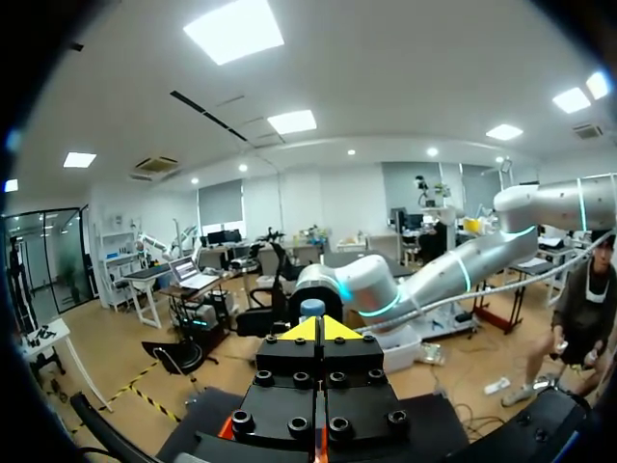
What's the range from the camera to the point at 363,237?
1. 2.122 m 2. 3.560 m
2
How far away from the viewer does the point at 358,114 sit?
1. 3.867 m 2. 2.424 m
2
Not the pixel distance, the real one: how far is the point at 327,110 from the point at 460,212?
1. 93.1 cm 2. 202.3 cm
2
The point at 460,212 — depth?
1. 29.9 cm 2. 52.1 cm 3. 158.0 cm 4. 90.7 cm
3
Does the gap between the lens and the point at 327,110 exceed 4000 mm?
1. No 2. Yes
1
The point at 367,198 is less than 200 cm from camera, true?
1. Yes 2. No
2
